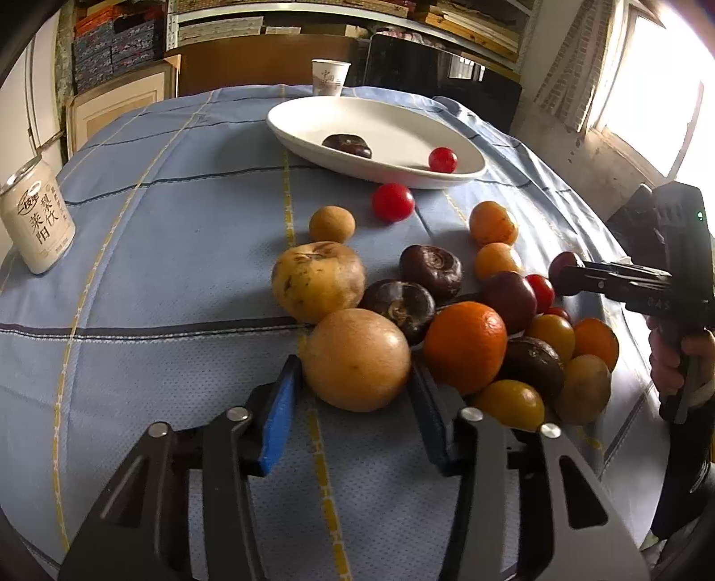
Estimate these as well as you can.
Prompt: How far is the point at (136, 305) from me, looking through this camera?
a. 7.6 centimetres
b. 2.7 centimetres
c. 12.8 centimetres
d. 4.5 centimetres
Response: c.

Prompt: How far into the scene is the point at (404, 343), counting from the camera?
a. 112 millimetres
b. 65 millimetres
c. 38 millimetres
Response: a.

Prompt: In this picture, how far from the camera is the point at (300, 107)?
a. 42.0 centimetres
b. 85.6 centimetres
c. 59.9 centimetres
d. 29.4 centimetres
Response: d.

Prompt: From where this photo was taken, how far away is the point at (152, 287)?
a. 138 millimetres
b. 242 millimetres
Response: a.

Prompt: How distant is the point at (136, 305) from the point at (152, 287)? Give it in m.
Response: 0.016 metres

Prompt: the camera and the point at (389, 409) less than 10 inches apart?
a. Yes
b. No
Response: a.

